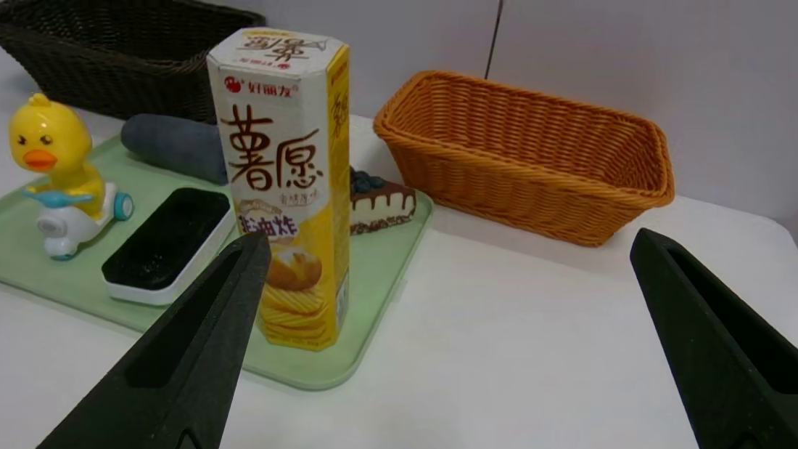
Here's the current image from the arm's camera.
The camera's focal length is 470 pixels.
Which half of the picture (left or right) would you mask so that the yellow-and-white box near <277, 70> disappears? left
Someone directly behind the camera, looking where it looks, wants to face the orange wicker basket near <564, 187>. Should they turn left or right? right
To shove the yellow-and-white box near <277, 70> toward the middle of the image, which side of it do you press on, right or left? left
